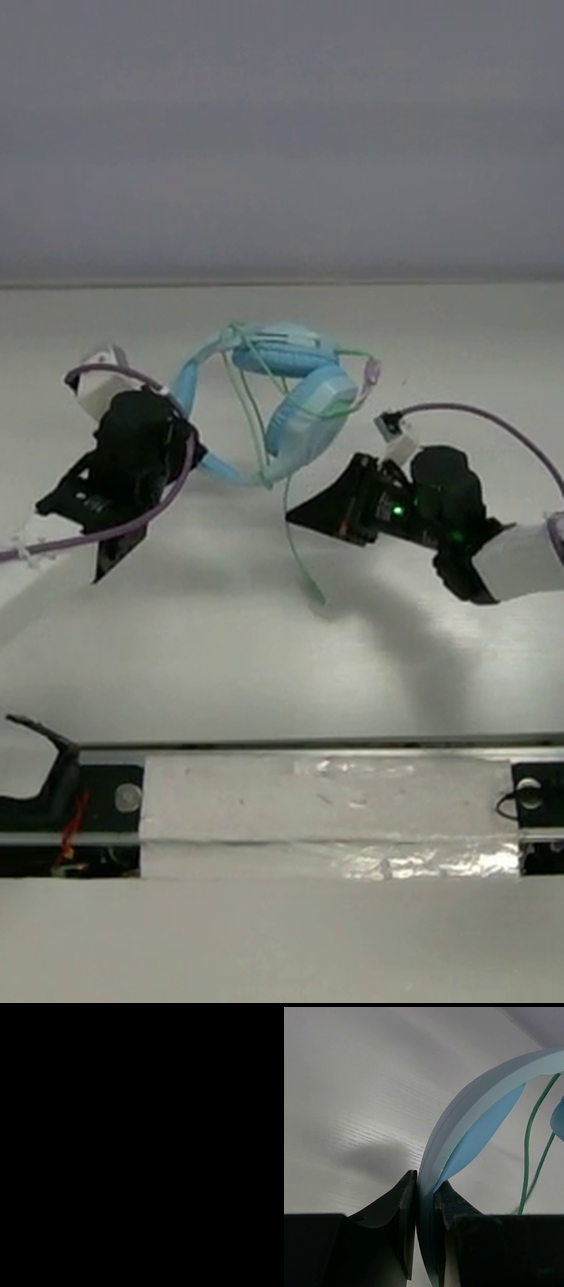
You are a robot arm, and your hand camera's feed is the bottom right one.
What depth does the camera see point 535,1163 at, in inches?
17.2 inches.
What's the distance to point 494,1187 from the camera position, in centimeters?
37.7 centimeters.
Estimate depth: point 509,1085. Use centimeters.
10.2 centimeters.
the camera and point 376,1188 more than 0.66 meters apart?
No.
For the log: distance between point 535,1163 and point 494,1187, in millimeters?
122 millimeters.
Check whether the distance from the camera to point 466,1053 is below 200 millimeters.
No.
